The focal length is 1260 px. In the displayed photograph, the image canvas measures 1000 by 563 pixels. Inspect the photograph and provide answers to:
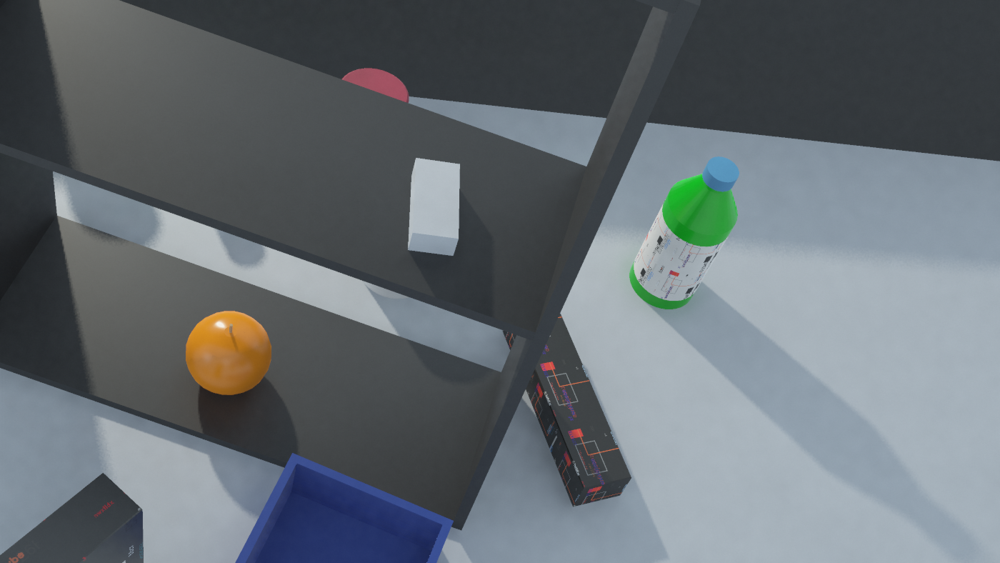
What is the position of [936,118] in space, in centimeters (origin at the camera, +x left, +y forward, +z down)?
(-54.1, 155.7, -20.2)

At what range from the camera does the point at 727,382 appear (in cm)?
120.0

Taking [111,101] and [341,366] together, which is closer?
[111,101]

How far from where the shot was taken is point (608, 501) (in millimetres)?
1096

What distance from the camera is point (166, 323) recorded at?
3.587 ft

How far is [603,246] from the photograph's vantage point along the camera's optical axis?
1266 millimetres

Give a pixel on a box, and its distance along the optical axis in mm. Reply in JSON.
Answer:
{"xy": [574, 422], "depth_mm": 1094}

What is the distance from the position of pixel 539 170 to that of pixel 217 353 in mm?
315

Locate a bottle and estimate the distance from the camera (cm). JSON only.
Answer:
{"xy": [686, 236], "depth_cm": 114.9}

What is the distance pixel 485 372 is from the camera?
113.5cm

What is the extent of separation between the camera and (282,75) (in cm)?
90.0

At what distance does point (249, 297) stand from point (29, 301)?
186 millimetres

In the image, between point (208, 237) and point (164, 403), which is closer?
point (164, 403)

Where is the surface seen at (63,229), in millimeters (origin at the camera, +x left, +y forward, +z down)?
(392, 1126, -46)

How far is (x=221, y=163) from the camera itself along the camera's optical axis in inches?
33.13

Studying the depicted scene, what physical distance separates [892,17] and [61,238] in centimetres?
92.0

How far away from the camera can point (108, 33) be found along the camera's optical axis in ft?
2.91

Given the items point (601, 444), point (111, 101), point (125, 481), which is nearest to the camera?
point (111, 101)

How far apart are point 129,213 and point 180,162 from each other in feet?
1.16
